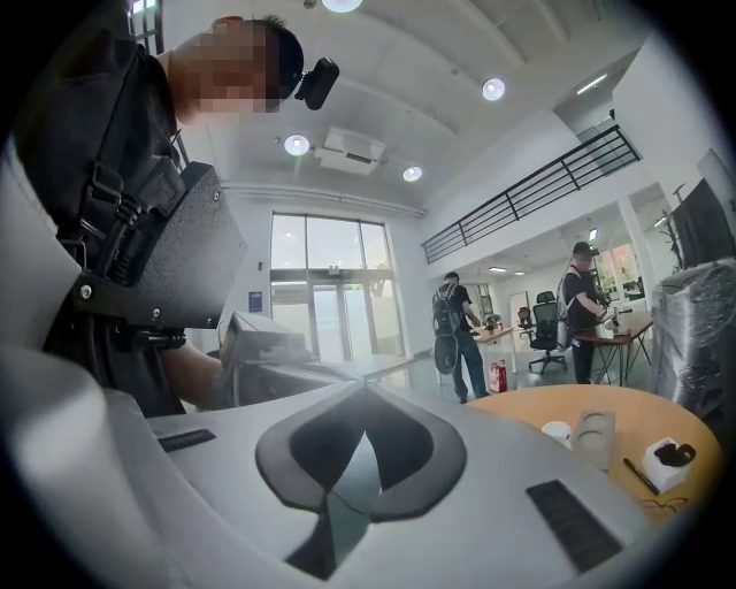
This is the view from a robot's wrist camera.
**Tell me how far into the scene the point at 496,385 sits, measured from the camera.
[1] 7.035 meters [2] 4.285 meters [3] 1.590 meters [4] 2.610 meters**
[4]

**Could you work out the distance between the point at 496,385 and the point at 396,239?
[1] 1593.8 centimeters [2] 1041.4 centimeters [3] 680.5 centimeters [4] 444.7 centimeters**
[3]

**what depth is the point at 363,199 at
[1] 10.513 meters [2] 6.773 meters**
[2]

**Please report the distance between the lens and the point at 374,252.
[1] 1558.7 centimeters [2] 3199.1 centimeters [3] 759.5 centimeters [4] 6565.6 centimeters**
[3]

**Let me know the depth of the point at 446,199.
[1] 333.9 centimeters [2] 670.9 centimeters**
[2]

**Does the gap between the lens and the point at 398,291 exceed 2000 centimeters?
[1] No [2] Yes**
[1]

